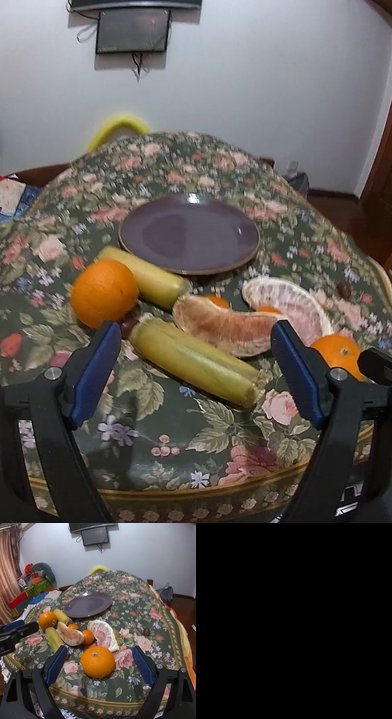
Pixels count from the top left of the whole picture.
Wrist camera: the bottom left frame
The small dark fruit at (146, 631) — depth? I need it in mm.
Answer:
235 millimetres
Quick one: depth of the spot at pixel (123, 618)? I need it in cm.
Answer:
28.1 centimetres
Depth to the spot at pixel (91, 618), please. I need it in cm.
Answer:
30.0 centimetres
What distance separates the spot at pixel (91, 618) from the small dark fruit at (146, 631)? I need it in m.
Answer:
0.172 metres
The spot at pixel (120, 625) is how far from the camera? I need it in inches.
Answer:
10.2 inches
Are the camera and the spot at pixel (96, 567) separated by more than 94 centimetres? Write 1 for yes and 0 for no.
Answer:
1
